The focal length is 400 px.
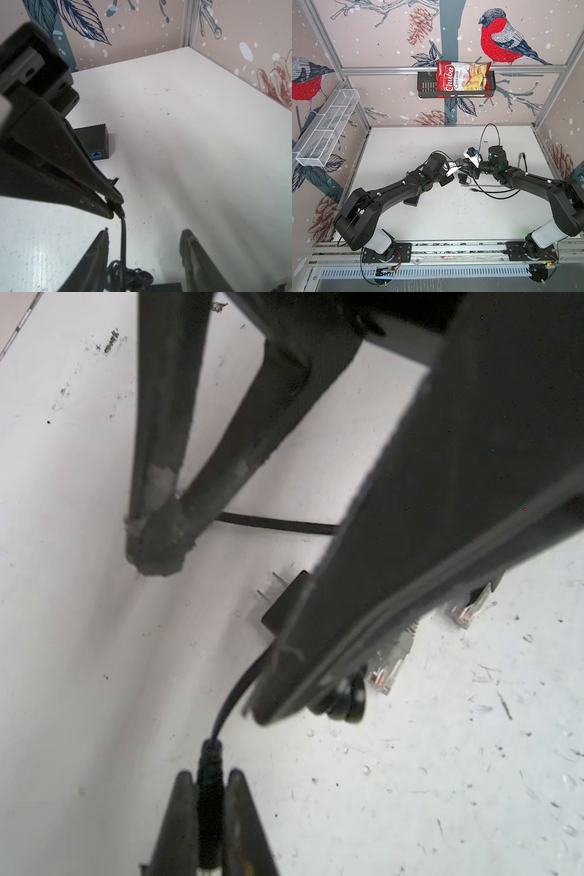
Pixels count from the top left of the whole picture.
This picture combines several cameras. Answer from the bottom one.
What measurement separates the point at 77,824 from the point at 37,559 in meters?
0.174

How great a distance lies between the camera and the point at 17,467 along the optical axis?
1.030ft

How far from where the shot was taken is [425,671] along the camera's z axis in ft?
0.715

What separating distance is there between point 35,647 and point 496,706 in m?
0.272

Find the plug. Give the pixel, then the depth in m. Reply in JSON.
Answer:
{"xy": [208, 829], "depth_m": 0.077}

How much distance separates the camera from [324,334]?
10.1 cm

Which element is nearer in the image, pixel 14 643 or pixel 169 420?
pixel 169 420

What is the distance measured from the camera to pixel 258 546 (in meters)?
0.252

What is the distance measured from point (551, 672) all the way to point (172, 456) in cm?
19.7

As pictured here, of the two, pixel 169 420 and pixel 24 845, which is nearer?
pixel 169 420

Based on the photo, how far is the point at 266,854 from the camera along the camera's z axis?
72 mm

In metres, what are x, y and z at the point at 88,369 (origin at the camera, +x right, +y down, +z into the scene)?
(-0.187, -0.186, 0.333)

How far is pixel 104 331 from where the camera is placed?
34.5 cm

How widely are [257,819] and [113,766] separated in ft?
0.604

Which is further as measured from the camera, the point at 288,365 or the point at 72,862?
the point at 72,862

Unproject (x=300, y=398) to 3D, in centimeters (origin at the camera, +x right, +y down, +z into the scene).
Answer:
(0.2, -4.6, 10.8)

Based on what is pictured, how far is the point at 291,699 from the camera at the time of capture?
0.245ft

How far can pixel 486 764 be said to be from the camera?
0.668 ft
